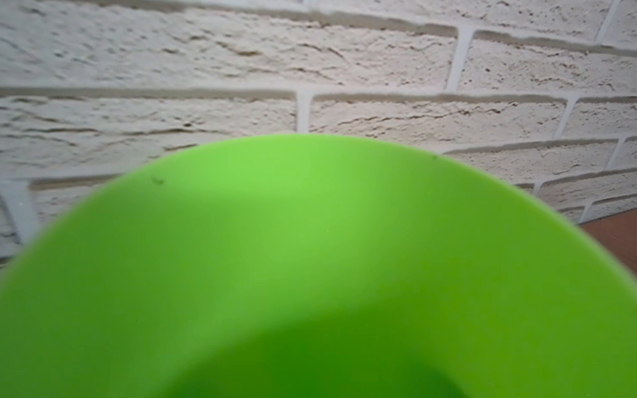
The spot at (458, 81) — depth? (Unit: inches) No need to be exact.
I'd estimate 9 in.
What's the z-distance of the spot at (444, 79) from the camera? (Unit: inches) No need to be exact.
Estimated at 9 in.
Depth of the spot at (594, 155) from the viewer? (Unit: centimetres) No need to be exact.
Close to 35 cm.
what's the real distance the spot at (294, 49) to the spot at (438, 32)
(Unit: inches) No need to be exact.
Around 4 in, point to point.
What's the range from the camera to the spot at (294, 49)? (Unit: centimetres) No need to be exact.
Maybe 18 cm.
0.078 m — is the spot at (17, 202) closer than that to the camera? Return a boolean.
False
